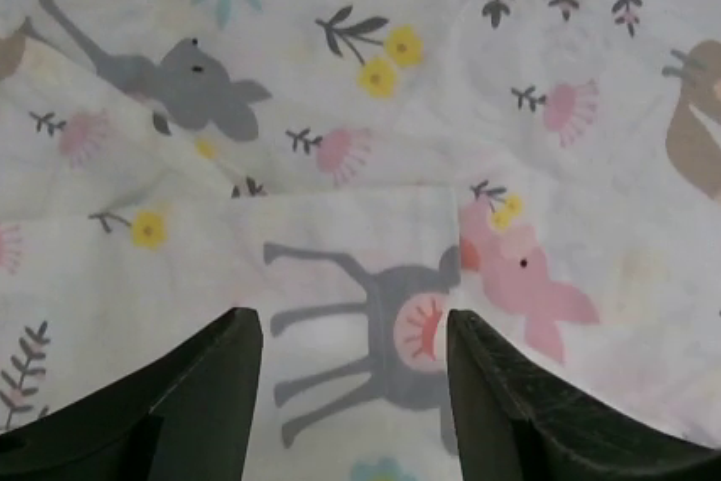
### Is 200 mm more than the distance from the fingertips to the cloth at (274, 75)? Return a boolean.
true

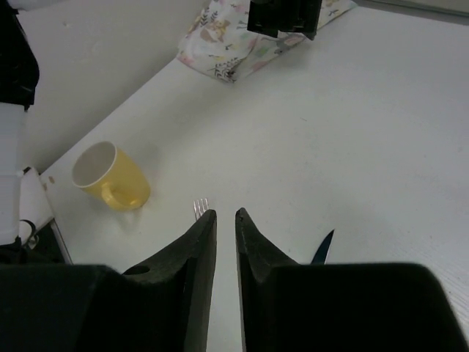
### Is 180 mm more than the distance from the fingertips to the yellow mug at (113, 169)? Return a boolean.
false

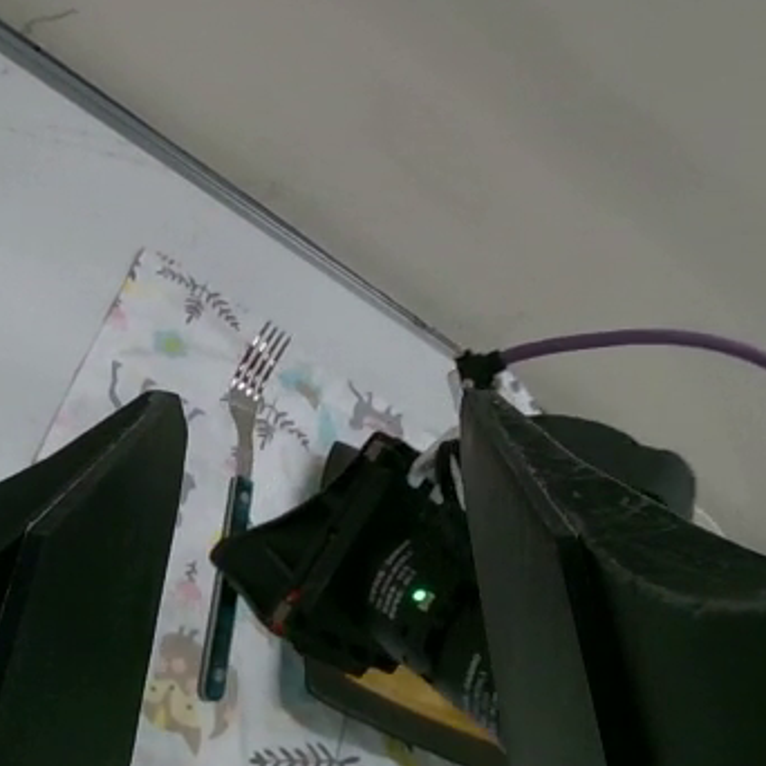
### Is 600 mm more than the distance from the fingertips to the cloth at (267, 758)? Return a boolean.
true

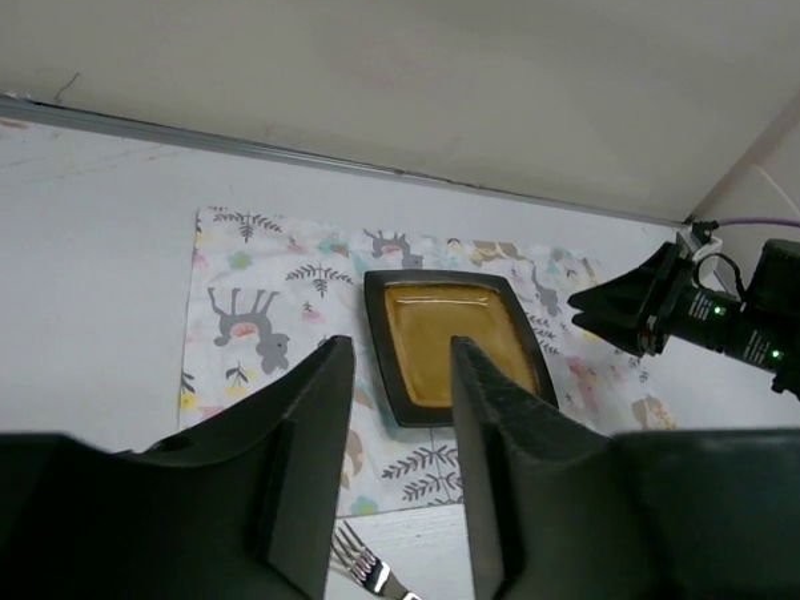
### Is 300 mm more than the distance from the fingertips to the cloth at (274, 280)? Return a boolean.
false

